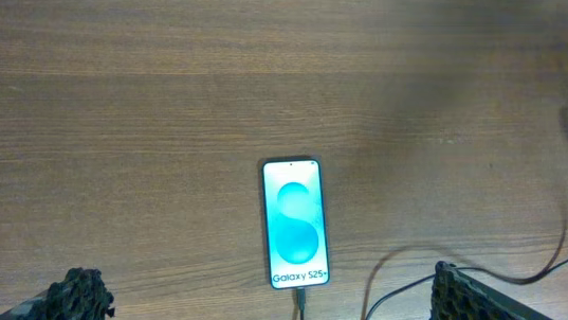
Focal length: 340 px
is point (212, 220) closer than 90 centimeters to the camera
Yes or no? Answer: yes
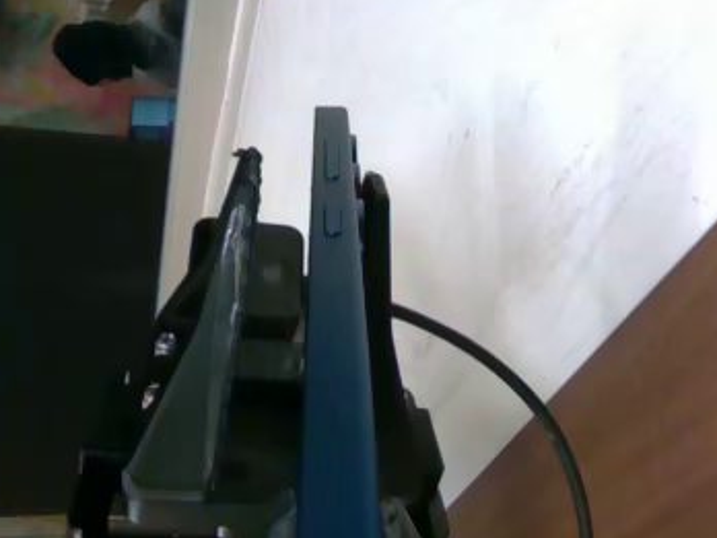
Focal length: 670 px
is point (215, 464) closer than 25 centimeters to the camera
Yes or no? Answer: yes
